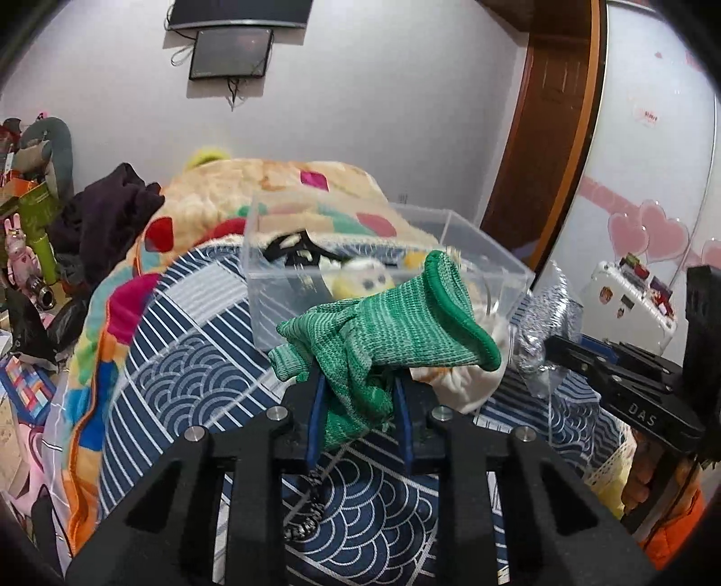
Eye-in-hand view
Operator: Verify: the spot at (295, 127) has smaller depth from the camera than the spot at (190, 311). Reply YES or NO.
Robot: NO
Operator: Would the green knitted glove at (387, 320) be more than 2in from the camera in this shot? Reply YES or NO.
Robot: YES
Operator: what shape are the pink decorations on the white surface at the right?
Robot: they're heart shaped.
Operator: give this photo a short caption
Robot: gripper at work in a cluttered bedroom
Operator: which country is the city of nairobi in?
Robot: kenya
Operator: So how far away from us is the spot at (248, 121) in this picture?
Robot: About 46.8in.
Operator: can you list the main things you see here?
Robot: there's a green knitted glove in a black gripper, a clear plastic bin, a blue patterned cloth, a colorful blanket, wall-mounted screens and a brown door.
